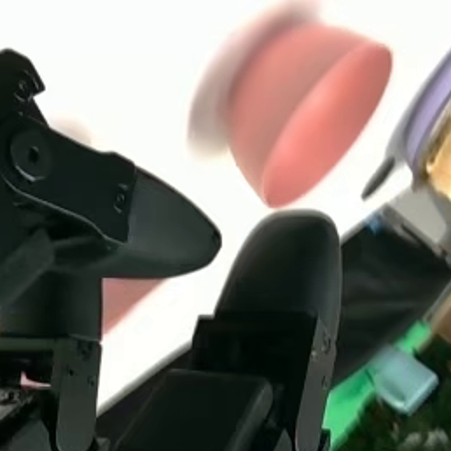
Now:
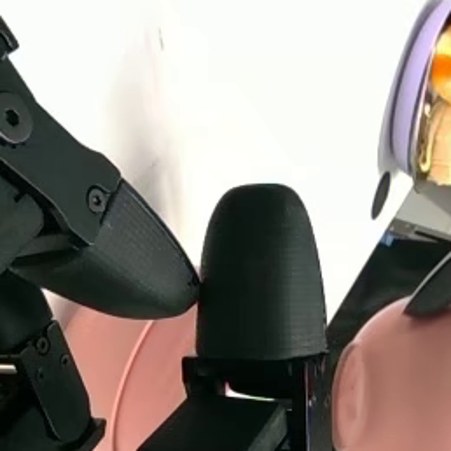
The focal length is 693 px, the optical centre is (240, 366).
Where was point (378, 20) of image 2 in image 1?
[438, 4]
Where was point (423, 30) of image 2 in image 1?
out of view
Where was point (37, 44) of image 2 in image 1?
out of view
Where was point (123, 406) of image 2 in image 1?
hidden
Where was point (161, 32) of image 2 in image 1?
out of view
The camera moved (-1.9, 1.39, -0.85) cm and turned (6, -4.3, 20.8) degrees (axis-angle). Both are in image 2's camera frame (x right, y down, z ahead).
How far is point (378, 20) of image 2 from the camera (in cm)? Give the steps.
In image 1: (438, 4)
Lens distortion: small
Without the rotation = (438, 4) rotated by (-6, 4.3, -20.8) degrees = (357, 32)
Disparity in x = 357 − 378 = -21 px
Pixels from centre = 357 − 240 = 117 px
Depth = (focal length × move right − pixels from centre × move ahead) ÷ disparity = (693 × (-1.9) − 117 × (-0.85)) ÷ (-21) = (-1316.7 − (-99.45)) ÷ (-21) = -1217.25 ÷ (-21) = 58.0 cm
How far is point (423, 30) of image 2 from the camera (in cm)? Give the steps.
In image 1: out of view, so can't triangulate
Estimated depth ≈ 65.3 cm
